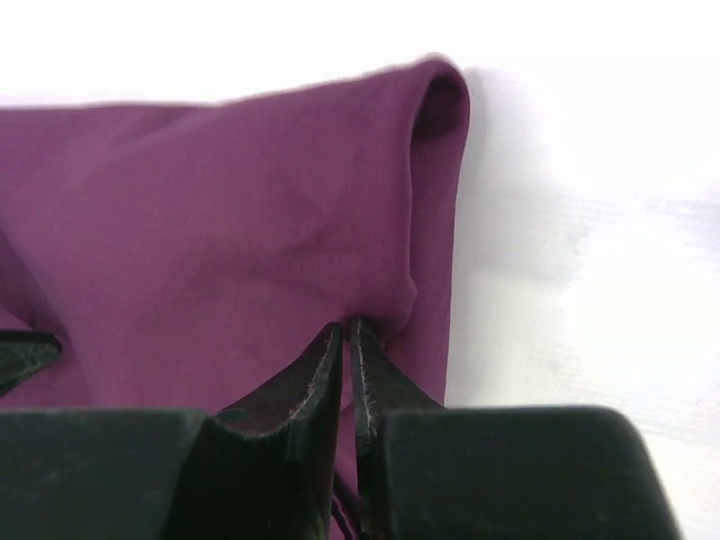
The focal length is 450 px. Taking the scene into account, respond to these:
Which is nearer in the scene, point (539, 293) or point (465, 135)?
point (465, 135)

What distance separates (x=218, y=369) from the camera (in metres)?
0.198

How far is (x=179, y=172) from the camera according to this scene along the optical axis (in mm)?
181

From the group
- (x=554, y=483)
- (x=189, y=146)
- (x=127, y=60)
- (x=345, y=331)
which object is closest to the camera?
(x=554, y=483)

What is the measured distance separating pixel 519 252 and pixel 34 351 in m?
0.274

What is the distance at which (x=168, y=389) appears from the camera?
21.4cm

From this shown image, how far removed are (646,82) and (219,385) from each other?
0.202m

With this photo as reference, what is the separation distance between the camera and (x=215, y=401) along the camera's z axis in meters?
0.204

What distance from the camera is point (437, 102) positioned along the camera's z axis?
153 mm

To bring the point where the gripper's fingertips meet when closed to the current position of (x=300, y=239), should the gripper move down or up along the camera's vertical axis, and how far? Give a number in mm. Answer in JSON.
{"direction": "up", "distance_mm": 32}

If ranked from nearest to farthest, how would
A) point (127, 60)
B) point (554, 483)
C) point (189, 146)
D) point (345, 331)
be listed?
point (554, 483) → point (345, 331) → point (189, 146) → point (127, 60)

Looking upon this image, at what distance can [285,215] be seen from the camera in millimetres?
164

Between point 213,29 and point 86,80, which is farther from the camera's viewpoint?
point 86,80

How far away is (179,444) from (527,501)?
2.5 centimetres

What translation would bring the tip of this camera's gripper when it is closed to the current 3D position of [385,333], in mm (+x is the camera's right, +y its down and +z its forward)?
(14, 3, 13)

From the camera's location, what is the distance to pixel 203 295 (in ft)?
0.624

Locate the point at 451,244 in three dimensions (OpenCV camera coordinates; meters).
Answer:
(0.033, -0.011, 0.166)

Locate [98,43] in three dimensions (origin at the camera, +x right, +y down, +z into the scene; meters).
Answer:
(-0.125, -0.109, 0.208)

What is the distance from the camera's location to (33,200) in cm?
21.9

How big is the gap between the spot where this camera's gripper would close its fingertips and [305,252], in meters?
0.035

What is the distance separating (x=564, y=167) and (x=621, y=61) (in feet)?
0.121

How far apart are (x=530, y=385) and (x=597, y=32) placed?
0.138m

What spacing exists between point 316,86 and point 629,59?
0.343 ft

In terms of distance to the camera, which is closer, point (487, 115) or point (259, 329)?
point (487, 115)

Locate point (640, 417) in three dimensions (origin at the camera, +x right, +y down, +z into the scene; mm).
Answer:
(116, 60, 184)

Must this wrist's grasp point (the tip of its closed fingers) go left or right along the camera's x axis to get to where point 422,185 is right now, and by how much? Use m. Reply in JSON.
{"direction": "right", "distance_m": 0.027}

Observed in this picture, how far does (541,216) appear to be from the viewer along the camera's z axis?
0.169 m
